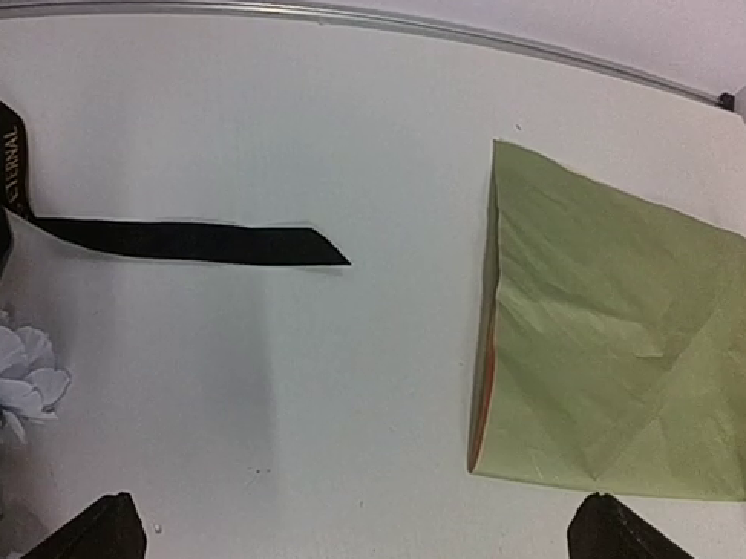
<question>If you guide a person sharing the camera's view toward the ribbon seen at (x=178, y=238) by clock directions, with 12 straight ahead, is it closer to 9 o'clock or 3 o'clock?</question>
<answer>9 o'clock</answer>
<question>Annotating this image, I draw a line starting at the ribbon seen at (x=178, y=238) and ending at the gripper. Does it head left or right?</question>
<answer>right</answer>
